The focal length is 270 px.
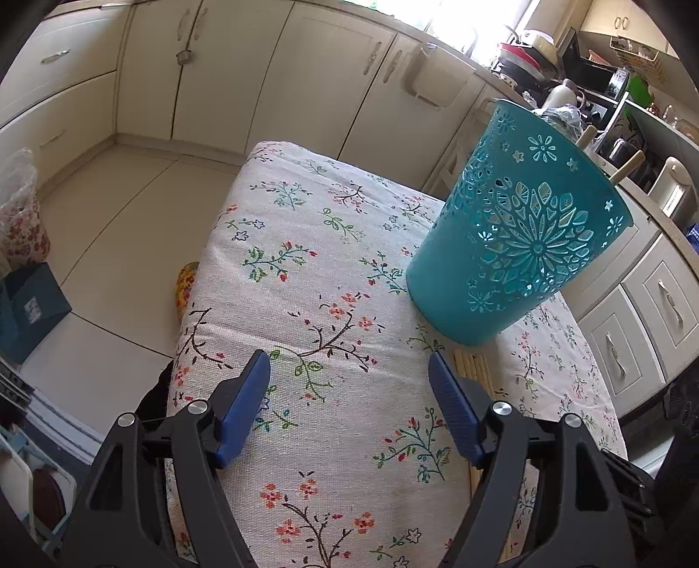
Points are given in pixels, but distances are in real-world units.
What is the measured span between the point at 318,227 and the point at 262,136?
35.57 inches

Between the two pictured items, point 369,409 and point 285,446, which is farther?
point 369,409

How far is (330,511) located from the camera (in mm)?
87

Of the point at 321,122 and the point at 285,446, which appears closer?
the point at 285,446

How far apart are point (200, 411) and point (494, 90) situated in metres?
1.140

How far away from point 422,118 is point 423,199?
0.700m

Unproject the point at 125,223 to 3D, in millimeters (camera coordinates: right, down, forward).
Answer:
(-682, -184, 601)

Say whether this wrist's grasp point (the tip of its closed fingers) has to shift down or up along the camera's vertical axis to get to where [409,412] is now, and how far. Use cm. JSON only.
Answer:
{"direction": "down", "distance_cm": 3.9}

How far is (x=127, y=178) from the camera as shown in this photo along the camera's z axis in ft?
2.332

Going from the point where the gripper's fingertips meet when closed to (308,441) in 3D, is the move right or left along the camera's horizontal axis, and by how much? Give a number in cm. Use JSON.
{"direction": "left", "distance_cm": 1.8}

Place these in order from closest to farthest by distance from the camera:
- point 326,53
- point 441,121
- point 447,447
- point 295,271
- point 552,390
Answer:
point 447,447 < point 295,271 < point 552,390 < point 326,53 < point 441,121

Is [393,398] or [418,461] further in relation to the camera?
[393,398]

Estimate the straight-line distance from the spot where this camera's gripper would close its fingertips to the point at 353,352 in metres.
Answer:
0.022

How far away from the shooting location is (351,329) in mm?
162

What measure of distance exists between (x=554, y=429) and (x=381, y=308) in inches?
5.36

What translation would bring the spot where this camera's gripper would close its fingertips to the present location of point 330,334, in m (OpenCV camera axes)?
(-0.009, -0.005, 0.023)

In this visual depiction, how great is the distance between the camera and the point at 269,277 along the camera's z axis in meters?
0.161

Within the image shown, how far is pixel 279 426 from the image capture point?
0.351 feet

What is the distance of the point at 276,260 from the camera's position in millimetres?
173

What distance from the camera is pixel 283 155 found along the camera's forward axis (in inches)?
10.56

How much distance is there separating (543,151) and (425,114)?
0.913 metres

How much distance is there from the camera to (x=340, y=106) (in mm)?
806

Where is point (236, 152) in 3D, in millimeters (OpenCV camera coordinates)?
(-450, -531, 933)

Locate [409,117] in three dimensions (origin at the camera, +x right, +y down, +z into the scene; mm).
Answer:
(222, -600, 819)

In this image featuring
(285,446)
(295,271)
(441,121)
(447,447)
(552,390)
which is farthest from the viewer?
(441,121)

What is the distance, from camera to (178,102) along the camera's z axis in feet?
2.376

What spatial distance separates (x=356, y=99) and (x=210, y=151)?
62.2 centimetres
